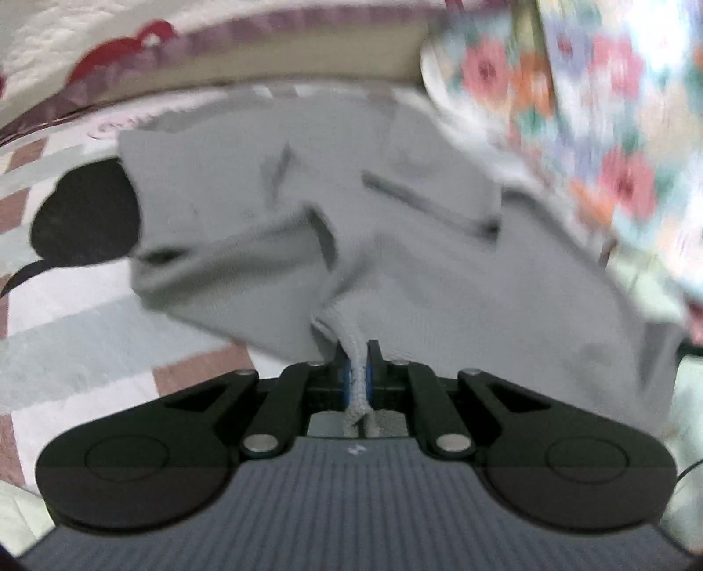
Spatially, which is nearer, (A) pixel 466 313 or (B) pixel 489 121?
(A) pixel 466 313

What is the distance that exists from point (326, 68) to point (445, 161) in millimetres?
308

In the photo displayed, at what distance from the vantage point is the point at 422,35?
21.93 inches

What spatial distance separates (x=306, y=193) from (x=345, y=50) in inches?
15.83

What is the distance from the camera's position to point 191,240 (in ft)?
0.76

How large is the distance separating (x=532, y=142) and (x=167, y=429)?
2.503 feet

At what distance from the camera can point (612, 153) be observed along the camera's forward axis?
1.656 ft

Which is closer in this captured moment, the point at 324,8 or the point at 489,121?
the point at 324,8

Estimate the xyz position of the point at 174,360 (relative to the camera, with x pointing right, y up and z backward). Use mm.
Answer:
(-126, -61, -199)

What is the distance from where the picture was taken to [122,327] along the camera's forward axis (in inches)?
7.80

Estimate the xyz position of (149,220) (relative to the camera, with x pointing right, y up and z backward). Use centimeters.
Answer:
(-17.5, 4.5, -23.8)

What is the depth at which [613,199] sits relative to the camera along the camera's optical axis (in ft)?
1.66

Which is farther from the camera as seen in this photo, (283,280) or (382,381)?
(283,280)

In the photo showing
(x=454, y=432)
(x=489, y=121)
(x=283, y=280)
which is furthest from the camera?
(x=489, y=121)

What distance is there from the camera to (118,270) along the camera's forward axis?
223 millimetres

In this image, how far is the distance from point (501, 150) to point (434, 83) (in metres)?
0.20

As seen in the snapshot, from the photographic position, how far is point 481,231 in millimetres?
375

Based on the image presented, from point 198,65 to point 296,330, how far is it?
1.547 feet

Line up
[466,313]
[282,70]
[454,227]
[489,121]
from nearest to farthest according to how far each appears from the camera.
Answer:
1. [466,313]
2. [454,227]
3. [282,70]
4. [489,121]

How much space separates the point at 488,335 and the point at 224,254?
23.5 cm

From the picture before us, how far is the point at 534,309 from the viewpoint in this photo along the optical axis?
311mm

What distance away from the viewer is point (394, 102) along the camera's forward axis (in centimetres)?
55.3

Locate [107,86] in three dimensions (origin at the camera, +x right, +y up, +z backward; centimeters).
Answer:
(-39.1, 29.6, -34.2)
